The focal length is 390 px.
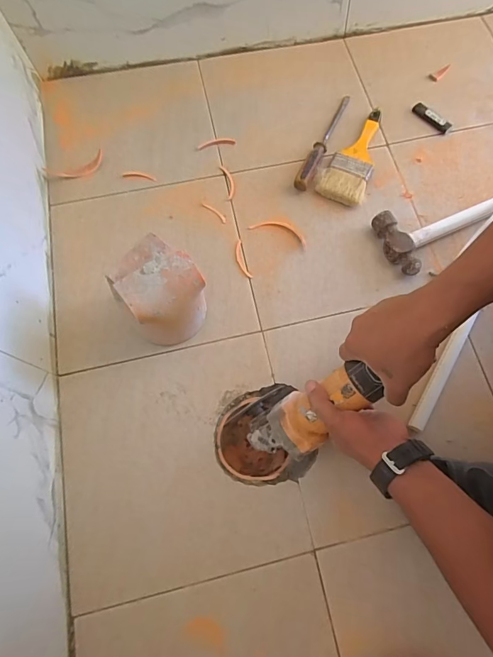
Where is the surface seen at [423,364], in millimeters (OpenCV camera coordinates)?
(172, 35, 366)

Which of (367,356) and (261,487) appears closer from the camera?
(367,356)

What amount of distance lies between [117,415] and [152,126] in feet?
1.71

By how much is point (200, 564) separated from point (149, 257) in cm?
38.0

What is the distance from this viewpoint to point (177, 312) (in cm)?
49.2

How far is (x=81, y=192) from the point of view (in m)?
0.69

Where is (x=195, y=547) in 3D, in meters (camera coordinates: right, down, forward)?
(-0.061, 0.271, 0.495)

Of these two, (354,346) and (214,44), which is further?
(214,44)

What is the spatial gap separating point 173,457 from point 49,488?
14.7 centimetres

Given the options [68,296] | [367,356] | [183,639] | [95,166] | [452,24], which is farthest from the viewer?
[452,24]

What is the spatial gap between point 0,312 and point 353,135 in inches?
25.12

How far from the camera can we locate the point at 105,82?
30.55 inches

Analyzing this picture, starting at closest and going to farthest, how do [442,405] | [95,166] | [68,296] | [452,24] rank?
[442,405] → [68,296] → [95,166] → [452,24]

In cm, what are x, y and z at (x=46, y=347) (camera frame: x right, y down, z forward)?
(-27.2, 2.6, 57.1)

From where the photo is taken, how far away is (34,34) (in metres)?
0.71

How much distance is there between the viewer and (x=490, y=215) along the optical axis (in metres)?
0.60

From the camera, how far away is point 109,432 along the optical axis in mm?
550

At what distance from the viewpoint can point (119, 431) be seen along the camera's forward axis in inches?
21.68

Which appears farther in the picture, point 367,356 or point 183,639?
point 183,639

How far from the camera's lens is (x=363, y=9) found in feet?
2.47

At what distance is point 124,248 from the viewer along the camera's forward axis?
0.65 m

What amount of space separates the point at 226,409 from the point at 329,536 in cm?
20.9

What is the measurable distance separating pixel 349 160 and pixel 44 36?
56.2 centimetres
